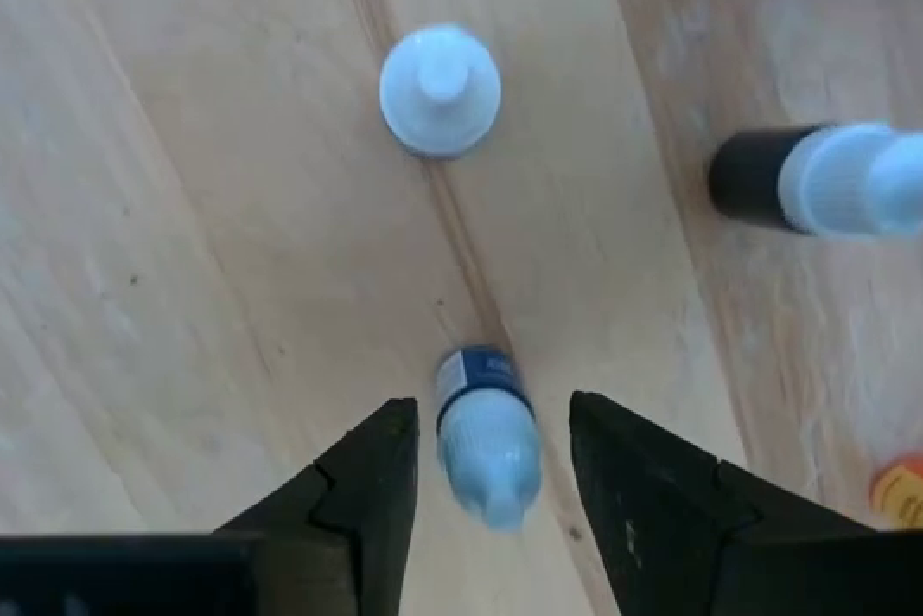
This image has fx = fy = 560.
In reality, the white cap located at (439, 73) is 0.016 metres wide.
